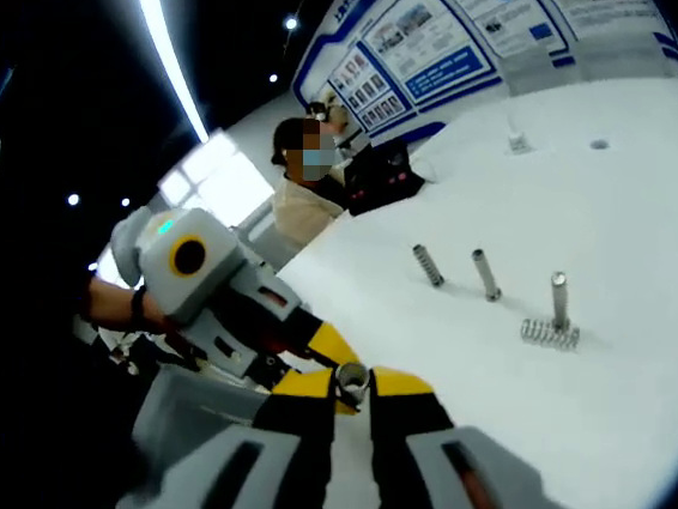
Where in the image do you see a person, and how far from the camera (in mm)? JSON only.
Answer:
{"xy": [308, 188], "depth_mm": 897}

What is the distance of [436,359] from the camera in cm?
20.3

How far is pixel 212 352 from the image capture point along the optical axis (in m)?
0.140

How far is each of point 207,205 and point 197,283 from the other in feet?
14.867

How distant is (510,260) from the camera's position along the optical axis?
22.5 centimetres

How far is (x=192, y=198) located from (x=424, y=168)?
438.6 centimetres

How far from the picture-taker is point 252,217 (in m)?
4.269

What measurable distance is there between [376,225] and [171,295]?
1.503ft

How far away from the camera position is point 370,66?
2348 mm

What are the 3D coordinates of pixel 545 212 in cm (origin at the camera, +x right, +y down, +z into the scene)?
(25.3, -5.1, 22.9)

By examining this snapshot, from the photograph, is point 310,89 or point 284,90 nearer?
point 310,89

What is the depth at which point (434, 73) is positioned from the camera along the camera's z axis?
1859 millimetres

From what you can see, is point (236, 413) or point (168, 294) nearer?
point (168, 294)

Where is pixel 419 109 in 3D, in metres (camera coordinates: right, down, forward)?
(0.896, -1.647, 2.406)

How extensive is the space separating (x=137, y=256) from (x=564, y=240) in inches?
14.57

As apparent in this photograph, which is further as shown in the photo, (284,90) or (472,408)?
(284,90)

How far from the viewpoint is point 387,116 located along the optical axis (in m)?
2.893

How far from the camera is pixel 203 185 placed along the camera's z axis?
12.780 feet
